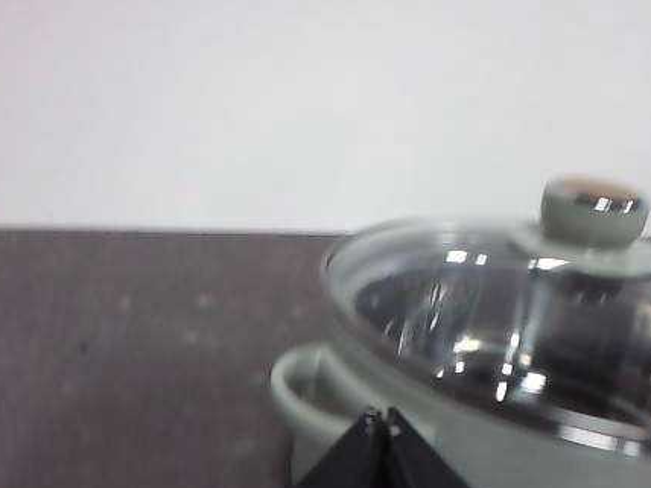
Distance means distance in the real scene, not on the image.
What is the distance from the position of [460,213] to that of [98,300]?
0.477 m

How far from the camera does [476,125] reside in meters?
0.850

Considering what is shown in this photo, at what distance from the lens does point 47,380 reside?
0.467 metres

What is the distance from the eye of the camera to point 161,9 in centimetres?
71.7

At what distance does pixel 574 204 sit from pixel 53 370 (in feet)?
1.190

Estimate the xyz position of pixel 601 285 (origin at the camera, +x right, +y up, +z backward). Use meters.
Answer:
(0.127, -0.019, -0.309)

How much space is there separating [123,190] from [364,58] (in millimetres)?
300

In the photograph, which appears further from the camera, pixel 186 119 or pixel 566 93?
pixel 566 93

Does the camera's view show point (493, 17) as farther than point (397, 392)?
Yes

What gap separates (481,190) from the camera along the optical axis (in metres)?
0.884

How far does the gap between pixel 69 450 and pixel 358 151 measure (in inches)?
20.23

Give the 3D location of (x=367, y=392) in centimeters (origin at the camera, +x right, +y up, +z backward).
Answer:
(1.5, -5.5, -25.2)

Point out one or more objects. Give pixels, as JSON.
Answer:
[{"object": "lid", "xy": [575, 321]}]

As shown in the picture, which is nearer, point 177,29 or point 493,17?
point 177,29

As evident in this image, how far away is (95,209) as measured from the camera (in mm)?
767

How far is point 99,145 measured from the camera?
0.746m

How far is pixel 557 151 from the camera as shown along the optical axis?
893mm

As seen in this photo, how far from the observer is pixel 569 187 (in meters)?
0.295
